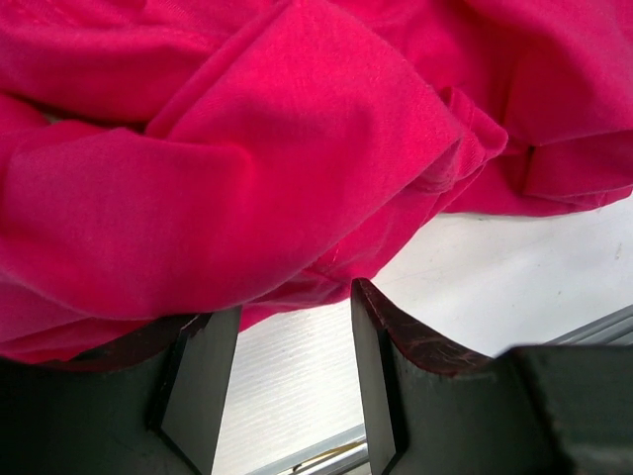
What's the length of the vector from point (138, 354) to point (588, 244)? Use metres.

0.329

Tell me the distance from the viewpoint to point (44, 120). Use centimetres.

12.7

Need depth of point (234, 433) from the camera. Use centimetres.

21.2

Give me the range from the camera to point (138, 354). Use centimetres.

7.6

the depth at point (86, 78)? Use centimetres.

11.9

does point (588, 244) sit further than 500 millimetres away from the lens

no

